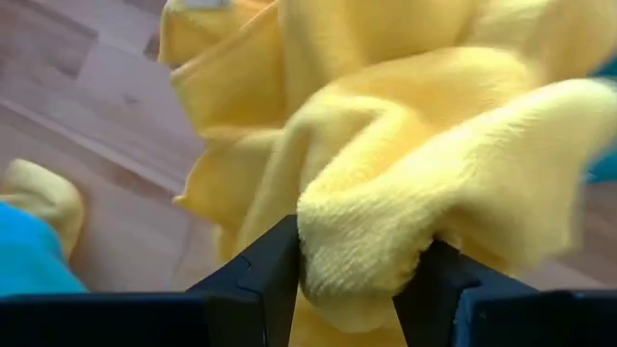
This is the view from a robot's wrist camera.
The yellow towel at [35, 189] is located 25.5 cm from the end effector's fingertips.
